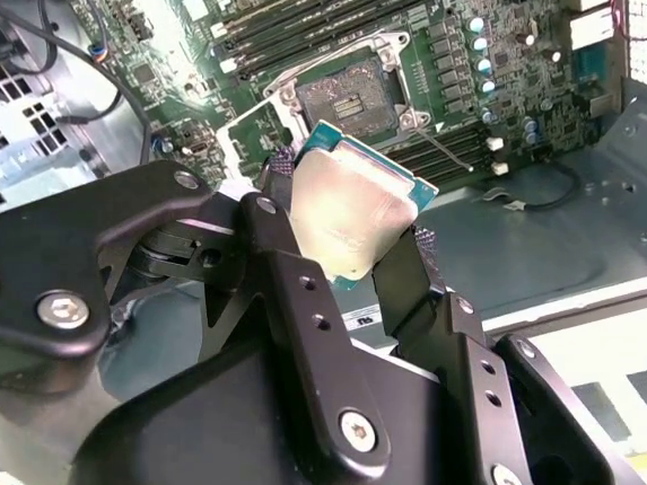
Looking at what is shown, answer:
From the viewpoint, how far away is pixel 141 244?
3.81 inches

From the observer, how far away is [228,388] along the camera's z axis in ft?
0.214

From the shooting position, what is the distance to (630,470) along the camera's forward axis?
8.6cm

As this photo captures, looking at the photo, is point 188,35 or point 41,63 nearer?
point 188,35

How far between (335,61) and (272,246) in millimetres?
234

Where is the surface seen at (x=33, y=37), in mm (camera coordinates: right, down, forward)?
(-200, -141, 299)

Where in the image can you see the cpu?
[352, 218]

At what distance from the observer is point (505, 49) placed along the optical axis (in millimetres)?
293

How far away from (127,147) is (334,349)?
32.4 centimetres

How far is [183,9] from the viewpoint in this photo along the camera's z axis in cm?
28.0

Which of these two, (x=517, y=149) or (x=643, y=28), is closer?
(x=643, y=28)

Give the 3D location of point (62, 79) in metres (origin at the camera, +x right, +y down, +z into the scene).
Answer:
(-0.188, -0.118, 0.315)

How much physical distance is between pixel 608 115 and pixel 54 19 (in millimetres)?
377

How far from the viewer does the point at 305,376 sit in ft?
0.217

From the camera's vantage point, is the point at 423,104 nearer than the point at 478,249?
No

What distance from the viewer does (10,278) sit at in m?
0.060

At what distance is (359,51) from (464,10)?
0.225 ft

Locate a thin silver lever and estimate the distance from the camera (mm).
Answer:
[438, 146], 326 mm

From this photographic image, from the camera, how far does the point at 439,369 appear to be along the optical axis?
9.8cm
